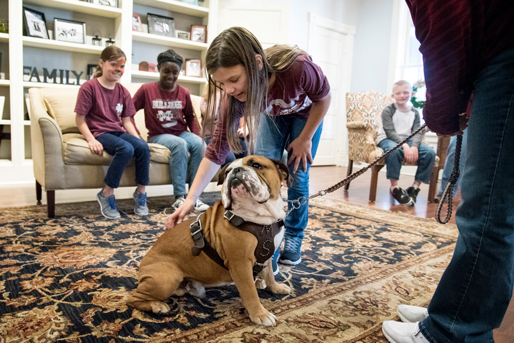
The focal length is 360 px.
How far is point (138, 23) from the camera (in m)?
4.541
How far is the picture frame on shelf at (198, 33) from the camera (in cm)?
494.9
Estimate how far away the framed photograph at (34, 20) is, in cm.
389.5
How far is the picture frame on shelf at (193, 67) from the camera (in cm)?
498.8
